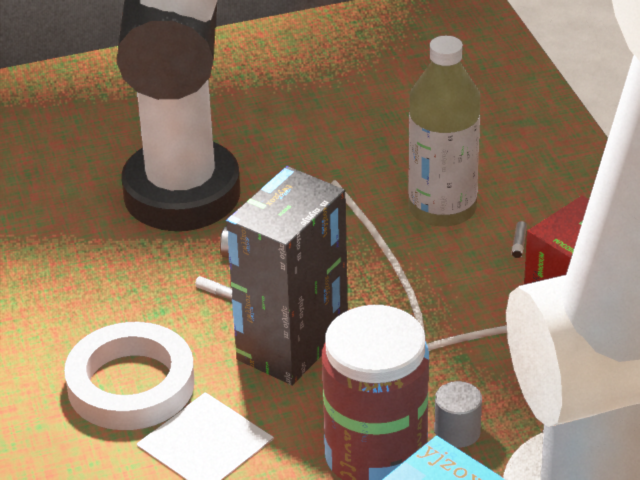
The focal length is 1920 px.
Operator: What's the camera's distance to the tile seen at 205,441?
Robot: 5.4 ft
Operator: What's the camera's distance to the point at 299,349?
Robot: 5.5 ft
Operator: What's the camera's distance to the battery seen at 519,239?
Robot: 6.0 ft
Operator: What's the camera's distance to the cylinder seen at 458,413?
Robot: 5.3 ft
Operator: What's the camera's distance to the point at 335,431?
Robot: 5.2 ft
